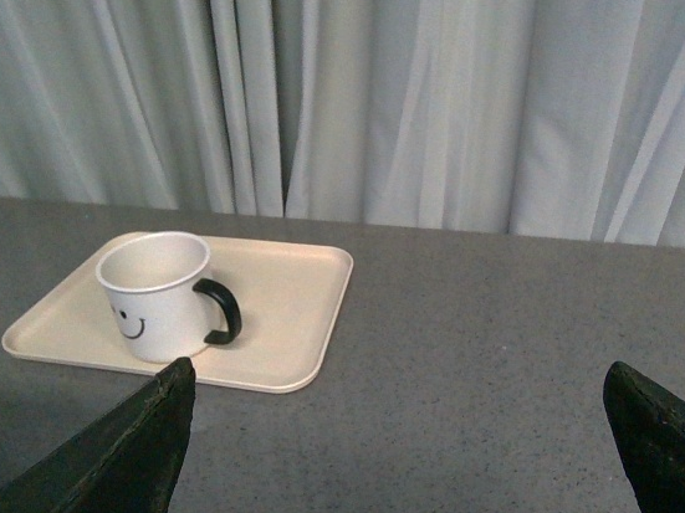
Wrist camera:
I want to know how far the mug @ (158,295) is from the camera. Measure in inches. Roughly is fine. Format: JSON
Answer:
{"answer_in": 16}
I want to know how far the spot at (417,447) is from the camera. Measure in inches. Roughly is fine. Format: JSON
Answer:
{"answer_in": 14}
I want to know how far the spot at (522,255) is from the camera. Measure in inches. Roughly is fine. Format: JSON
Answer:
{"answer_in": 24}
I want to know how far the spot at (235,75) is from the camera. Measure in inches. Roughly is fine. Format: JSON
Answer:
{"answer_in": 23}
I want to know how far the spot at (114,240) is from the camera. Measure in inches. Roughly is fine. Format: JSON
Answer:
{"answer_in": 25}
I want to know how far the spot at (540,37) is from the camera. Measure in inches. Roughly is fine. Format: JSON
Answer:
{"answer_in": 20}
